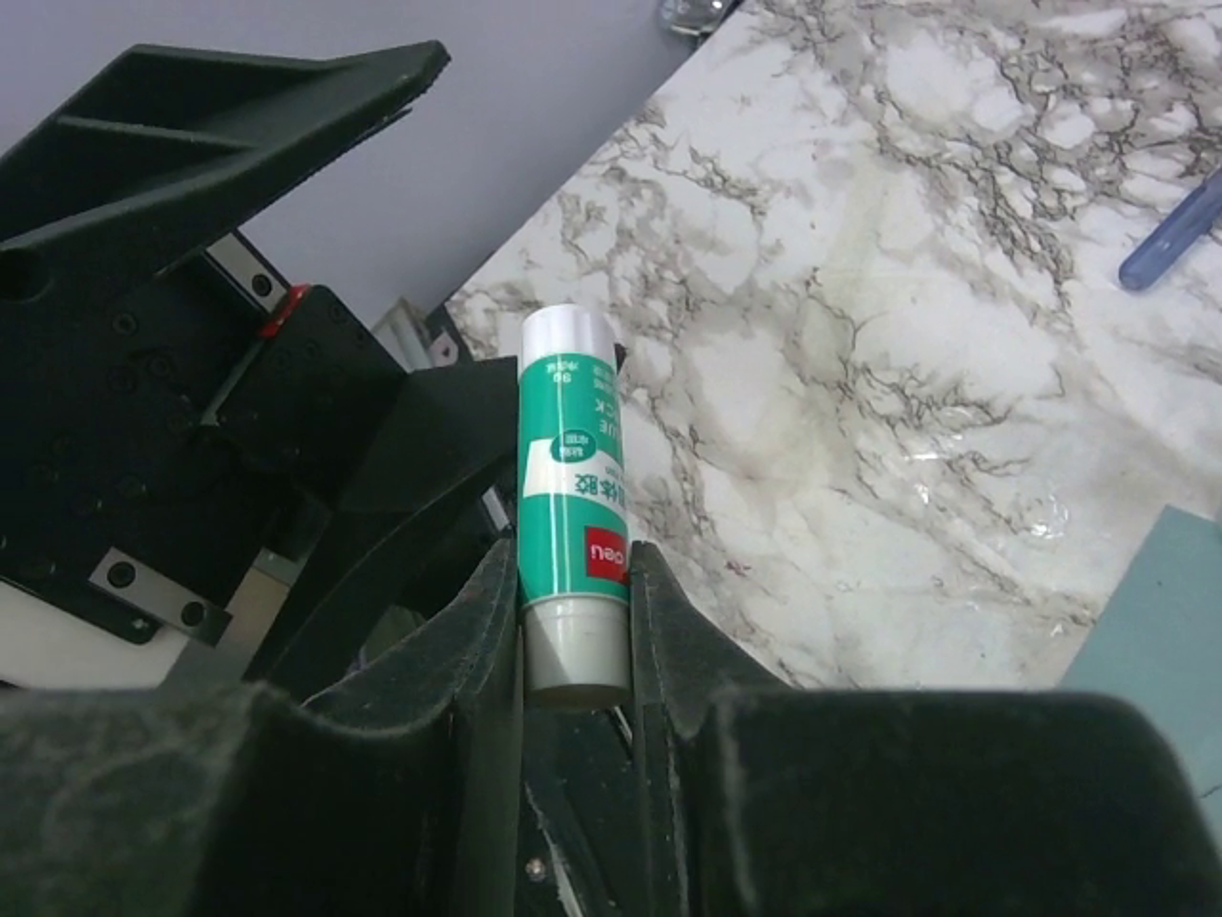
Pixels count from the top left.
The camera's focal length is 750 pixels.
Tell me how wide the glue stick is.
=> ~1.8cm
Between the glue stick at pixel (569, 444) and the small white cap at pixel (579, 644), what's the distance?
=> ~3.4cm
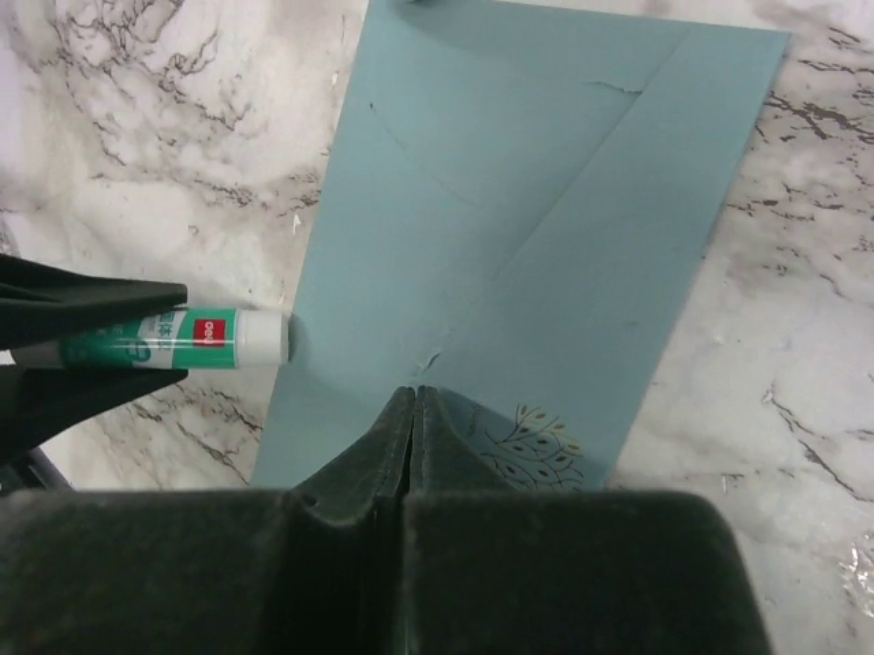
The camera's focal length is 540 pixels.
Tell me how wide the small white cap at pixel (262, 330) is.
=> ~1.6cm
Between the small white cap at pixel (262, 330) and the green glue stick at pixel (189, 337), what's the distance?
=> ~2.1cm
